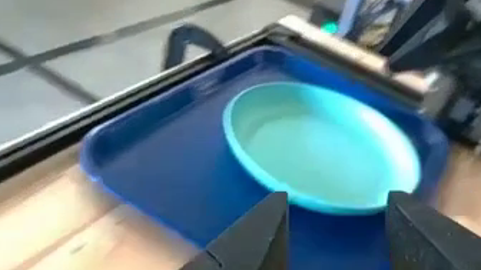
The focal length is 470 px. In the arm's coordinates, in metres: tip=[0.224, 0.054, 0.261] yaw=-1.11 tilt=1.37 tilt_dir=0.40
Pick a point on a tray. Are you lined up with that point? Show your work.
Tray: at (159, 159)
Where the gripper would land if lowered straight down: below the image
Offset right in the image ≈ -0.101 m
Offset up in the image ≈ 0.345 m
Image right, in the arm's axes = (cos(yaw), sin(yaw)) = (cos(-1.11), sin(-1.11)) = (0.445, -0.896)
Image up, in the arm's axes = (-sin(yaw), cos(yaw)) = (0.896, 0.445)
Move = offset right * image right + offset up * image up = -0.101 * (0.445, -0.896) + 0.345 * (0.896, 0.445) = (0.264, 0.244) m
Goal = tip + move = (0.224, 0.054) + (0.264, 0.244) = (0.488, 0.298) m
Distance to move = sqrt(0.264^2 + 0.244^2) = 0.359 m
Lined up (within 0.02 m)? 0.359 >= 0.02, so no
